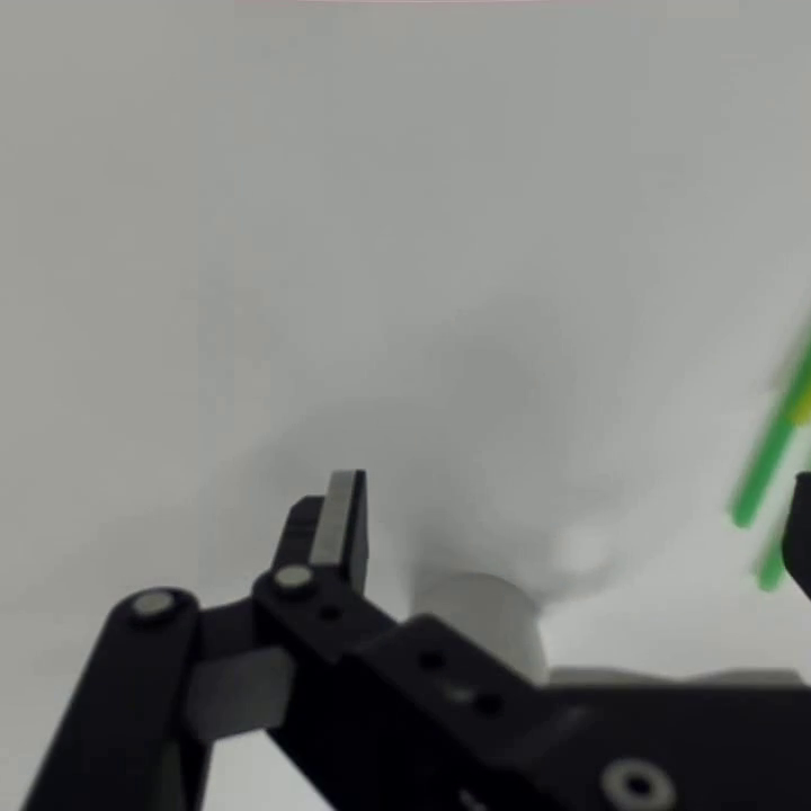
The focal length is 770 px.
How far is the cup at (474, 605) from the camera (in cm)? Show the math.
Real size ~ 6.2 cm
Opposite edges: (429, 579), (542, 644)
Size in pixels = sqrt((542 - 429)**2 + (644 - 579)**2) = 130 px
Depth = focal length * real size / size in pixels = 770 * 6.2 / 130 = 36.7 cm
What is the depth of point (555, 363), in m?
0.315
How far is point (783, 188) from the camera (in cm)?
27.6
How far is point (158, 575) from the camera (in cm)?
38.9
